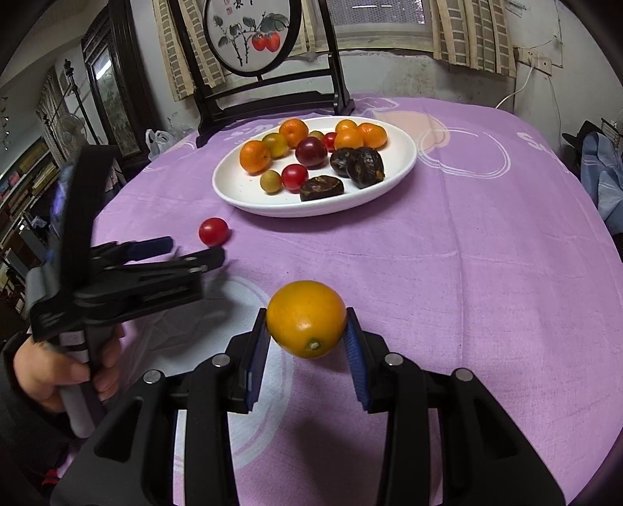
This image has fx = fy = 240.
The estimated depth of the yellow-orange fruit @ <306, 318> from the camera is 9.4 centimeters.
The photo places the plastic bag @ <159, 140> at a depth of 97.8 centimeters.
Of pixel <191, 436> and the loose red tomato @ <213, 231>, the one farther from the camera is the loose red tomato @ <213, 231>.
The distance from the camera to pixel <448, 250> is 17.8 centimeters.
From where the picture was taken, pixel <115, 345> is about 12.8 centimeters away.
Pixel <199, 393> is at a depth of 5.8 centimeters.
The camera is separated from pixel <418, 116> by 34.7 centimeters.
